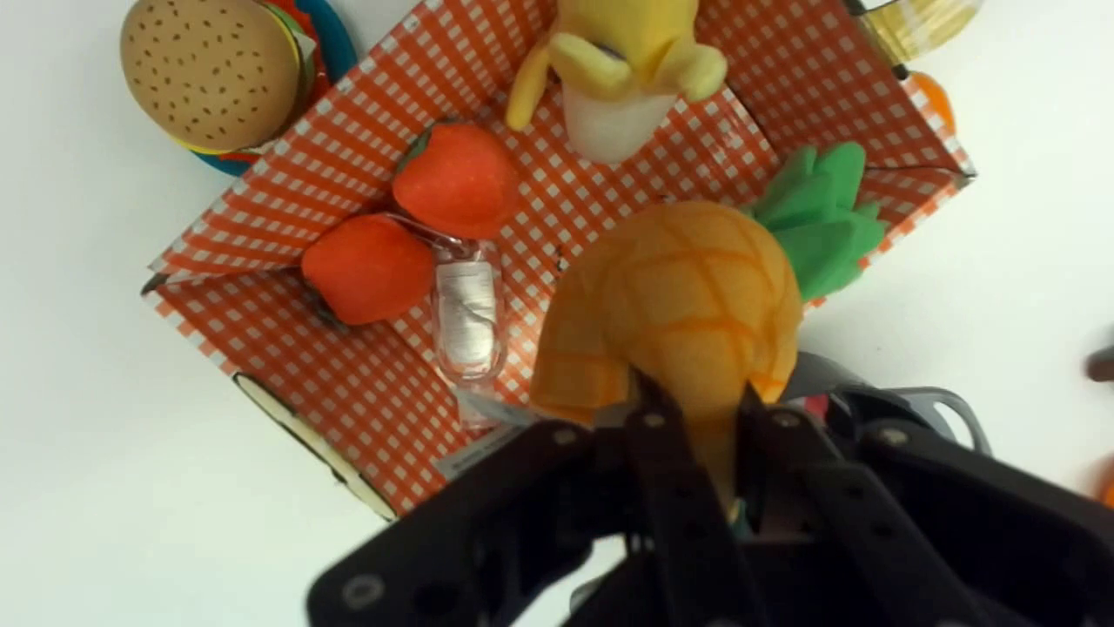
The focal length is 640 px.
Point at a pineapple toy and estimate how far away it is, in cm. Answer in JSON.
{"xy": [674, 306], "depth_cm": 15.2}
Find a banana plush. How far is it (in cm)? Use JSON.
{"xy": [624, 55], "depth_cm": 23.9}
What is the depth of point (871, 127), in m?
0.257
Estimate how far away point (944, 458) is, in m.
0.113
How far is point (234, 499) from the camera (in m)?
0.363
